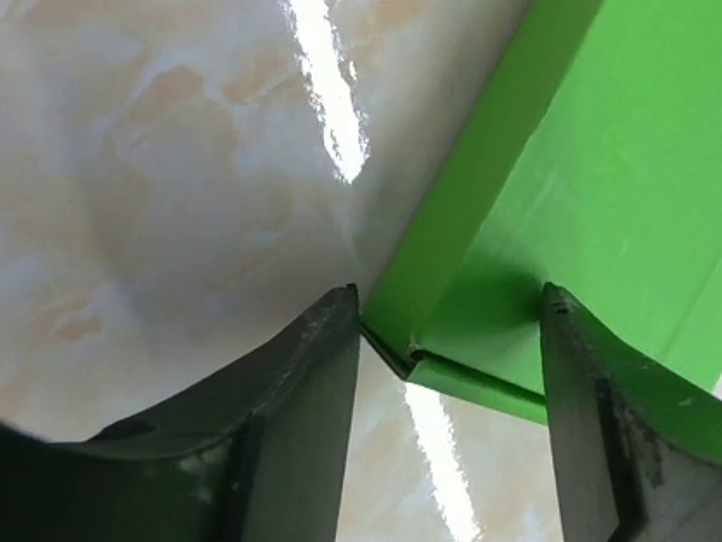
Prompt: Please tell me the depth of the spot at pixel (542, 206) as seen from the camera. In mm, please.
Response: ~142 mm

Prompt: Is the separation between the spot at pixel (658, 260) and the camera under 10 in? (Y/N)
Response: Y

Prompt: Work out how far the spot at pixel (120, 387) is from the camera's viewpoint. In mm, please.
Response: ~138 mm

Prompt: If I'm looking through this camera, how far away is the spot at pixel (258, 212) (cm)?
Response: ~13.8 cm

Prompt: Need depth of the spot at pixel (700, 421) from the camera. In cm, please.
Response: ~7.4 cm

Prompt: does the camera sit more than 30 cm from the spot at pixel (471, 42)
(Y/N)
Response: N

